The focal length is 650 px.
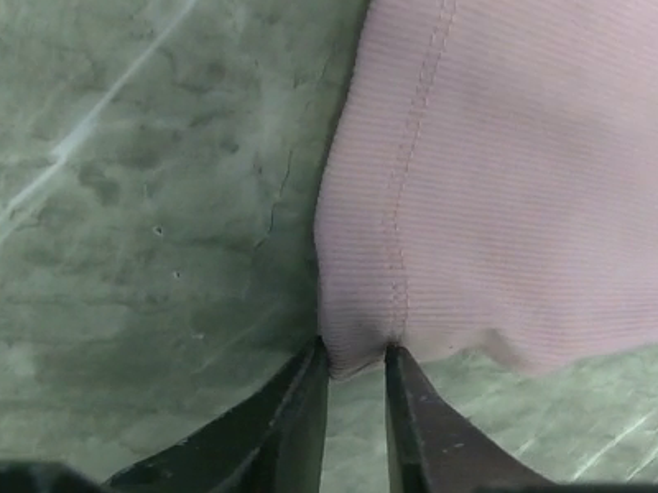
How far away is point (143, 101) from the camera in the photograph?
0.382ft

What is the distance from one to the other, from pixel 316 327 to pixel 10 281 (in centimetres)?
6.4

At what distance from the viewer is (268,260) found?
5.48 inches

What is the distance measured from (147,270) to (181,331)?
0.055 ft

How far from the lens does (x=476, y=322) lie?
0.16m

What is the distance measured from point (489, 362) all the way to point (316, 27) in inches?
4.10

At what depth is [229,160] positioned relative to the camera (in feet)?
0.41

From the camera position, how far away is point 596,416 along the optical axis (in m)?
0.21

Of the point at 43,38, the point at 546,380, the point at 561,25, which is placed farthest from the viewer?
the point at 546,380

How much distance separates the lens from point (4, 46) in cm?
10.6

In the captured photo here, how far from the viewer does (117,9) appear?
0.356 ft

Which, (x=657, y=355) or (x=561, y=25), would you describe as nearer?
(x=561, y=25)

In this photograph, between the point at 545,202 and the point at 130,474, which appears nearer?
the point at 130,474

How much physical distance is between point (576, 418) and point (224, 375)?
0.12 m

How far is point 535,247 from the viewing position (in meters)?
0.16

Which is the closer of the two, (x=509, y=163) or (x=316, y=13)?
(x=316, y=13)

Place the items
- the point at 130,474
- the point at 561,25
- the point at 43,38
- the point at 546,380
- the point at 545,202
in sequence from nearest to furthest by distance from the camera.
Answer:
the point at 130,474 < the point at 43,38 < the point at 561,25 < the point at 545,202 < the point at 546,380

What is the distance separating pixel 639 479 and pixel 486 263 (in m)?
0.15

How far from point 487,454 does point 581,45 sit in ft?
0.32

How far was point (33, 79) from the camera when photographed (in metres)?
0.11

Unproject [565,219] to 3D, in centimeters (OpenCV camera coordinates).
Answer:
(6.0, -0.7, 16.0)

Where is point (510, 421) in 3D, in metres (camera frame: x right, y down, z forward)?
(0.057, 0.055, 0.194)

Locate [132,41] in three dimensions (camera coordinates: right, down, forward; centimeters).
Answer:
(-3.2, -3.4, 11.1)
